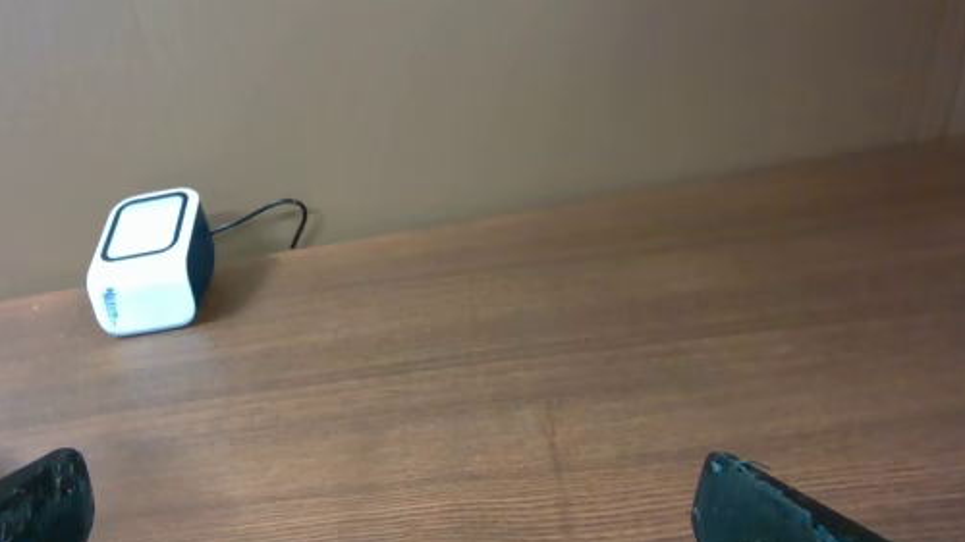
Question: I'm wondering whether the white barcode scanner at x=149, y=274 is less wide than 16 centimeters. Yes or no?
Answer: yes

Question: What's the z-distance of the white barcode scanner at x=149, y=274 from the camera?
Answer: 52.1 centimeters

